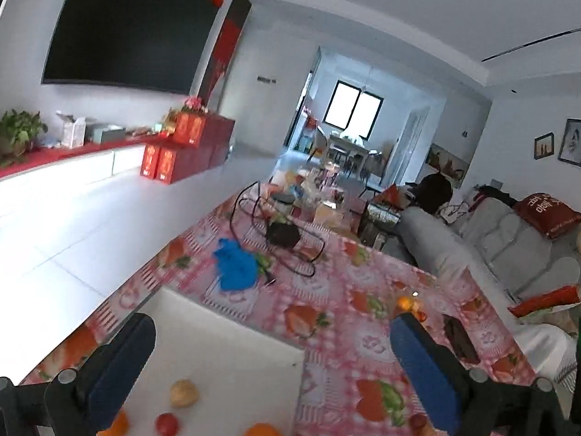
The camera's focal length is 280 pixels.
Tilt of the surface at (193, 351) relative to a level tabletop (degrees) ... 1°
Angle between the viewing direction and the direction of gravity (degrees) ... 70°
